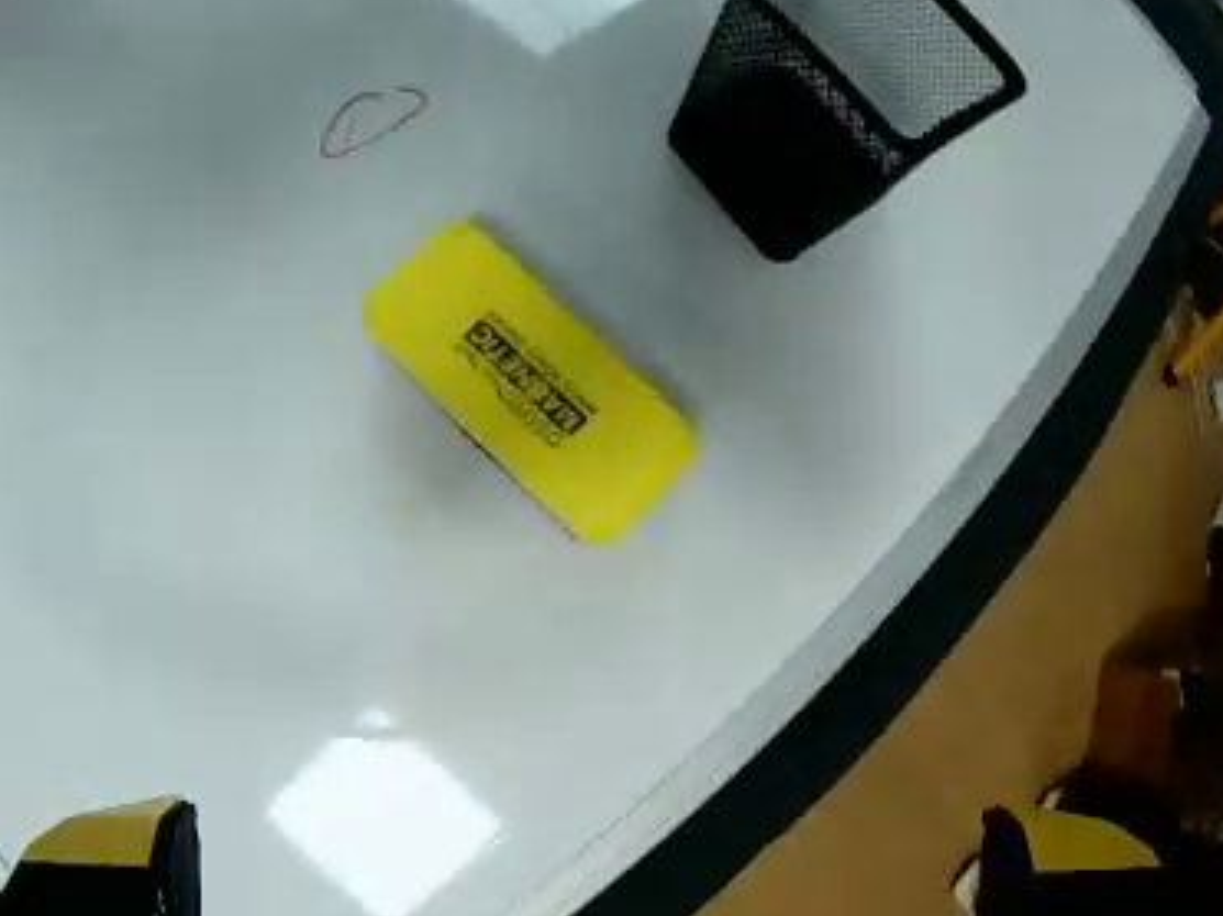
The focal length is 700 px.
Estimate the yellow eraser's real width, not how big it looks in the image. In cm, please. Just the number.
4.9
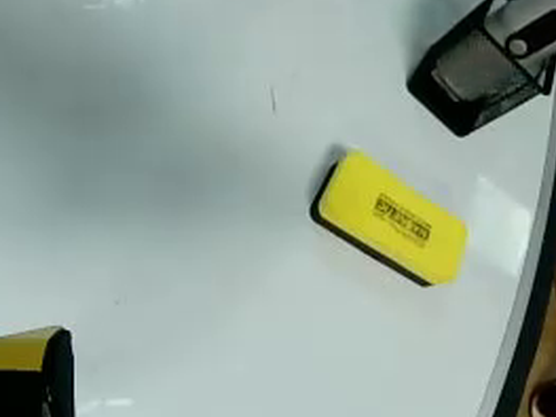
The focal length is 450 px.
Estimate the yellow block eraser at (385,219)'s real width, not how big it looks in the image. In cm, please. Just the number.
5.4
